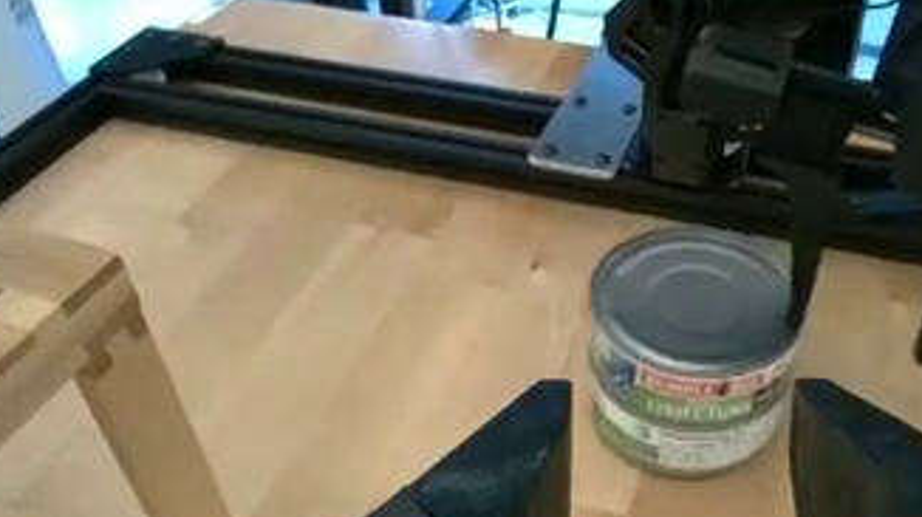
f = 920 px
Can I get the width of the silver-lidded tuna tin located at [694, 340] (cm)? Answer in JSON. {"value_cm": 7.4}
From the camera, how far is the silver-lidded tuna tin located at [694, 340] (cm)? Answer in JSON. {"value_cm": 33.2}
